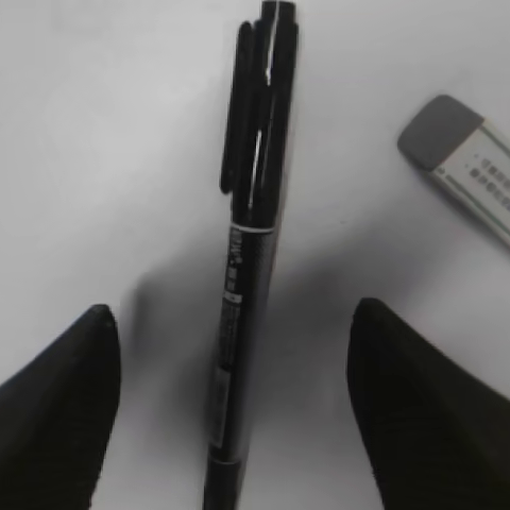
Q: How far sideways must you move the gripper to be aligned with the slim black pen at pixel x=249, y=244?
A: 0.3 centimeters to the right.
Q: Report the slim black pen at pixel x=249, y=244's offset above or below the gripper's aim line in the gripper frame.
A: 2.5 centimeters up.
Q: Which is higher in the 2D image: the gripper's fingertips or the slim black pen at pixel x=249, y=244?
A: The slim black pen at pixel x=249, y=244.
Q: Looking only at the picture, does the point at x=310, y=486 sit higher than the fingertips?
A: No.
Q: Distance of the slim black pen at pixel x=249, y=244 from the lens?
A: 11.3 centimeters.
